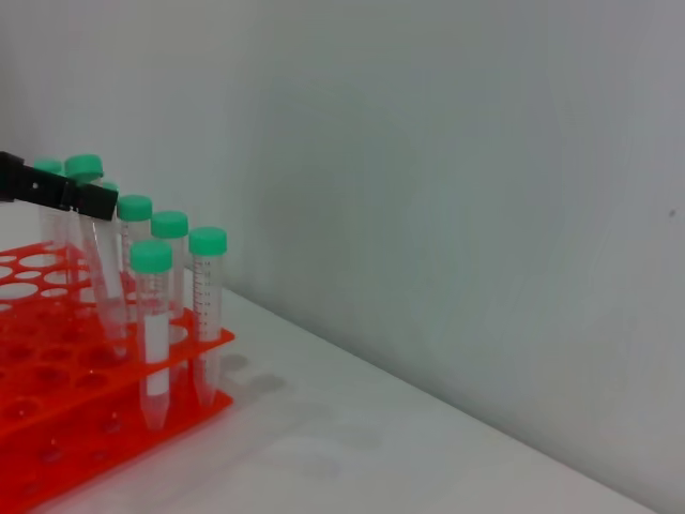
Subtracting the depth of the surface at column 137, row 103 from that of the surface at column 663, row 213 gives -27cm.
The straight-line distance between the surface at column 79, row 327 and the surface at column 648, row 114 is 36cm.
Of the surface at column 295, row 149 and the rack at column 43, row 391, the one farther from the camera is the surface at column 295, row 149.
